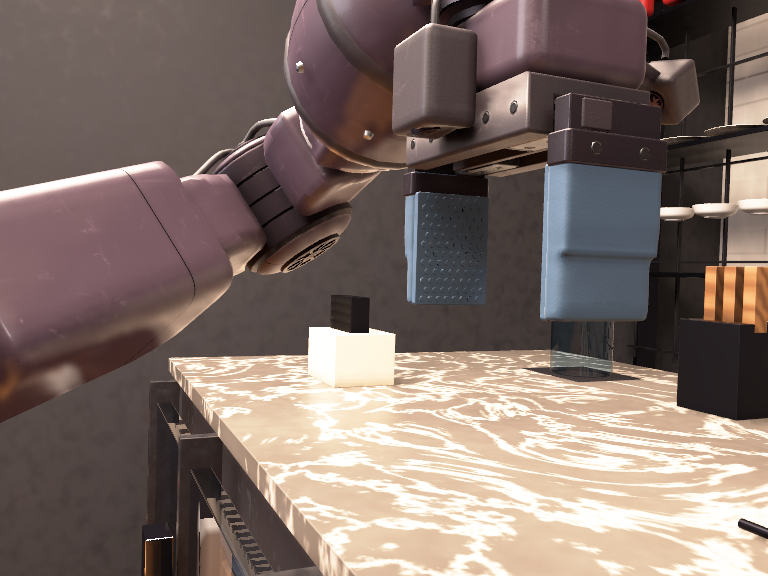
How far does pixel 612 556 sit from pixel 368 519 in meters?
0.268

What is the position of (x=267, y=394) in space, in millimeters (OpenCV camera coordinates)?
(-265, 242, 1575)

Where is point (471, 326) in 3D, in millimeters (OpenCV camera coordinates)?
(394, 173, 3124)

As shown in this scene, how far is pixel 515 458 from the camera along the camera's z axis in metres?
1.087

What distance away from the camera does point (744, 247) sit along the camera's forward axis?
140.48 inches

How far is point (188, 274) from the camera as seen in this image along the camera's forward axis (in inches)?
17.50

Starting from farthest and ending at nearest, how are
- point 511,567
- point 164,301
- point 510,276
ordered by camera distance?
point 510,276 → point 511,567 → point 164,301

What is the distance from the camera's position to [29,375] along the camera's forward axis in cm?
37.2

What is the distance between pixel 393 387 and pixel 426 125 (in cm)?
149.6

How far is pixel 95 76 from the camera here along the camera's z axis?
2480 millimetres

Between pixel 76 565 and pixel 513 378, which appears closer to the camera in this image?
pixel 513 378

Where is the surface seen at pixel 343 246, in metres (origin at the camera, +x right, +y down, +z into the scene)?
(-0.168, -0.172, 2.871)

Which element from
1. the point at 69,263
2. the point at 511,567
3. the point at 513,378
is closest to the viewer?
the point at 69,263

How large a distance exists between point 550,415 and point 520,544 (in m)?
0.719

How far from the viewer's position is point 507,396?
164.0 centimetres

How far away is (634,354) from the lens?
3.432 meters

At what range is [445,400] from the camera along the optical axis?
156.5 centimetres

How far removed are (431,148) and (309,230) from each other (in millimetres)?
254

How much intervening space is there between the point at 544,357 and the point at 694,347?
36.63 inches

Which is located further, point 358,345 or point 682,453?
point 358,345

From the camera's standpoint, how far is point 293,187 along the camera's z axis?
501 millimetres

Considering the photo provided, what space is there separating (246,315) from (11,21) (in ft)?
4.279

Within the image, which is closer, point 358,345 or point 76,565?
point 358,345
